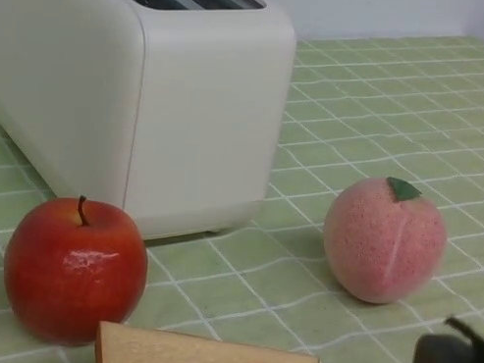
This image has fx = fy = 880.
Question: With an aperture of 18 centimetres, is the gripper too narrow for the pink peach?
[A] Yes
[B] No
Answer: B

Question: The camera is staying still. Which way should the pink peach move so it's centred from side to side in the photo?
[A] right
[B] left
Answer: B

